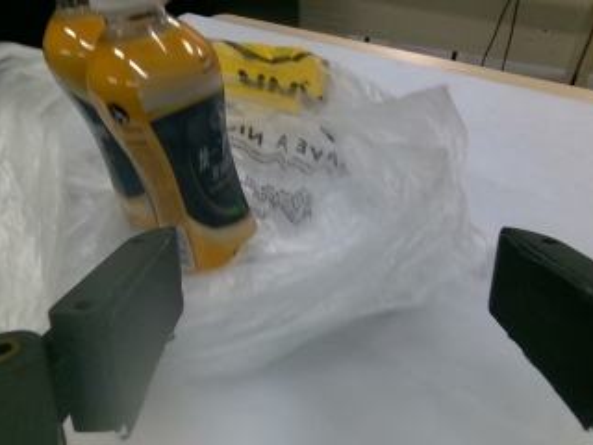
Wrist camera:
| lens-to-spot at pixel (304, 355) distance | 20.0 cm |
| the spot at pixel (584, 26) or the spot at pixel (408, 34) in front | The spot at pixel (584, 26) |
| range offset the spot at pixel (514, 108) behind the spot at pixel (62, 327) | 28.6 cm |
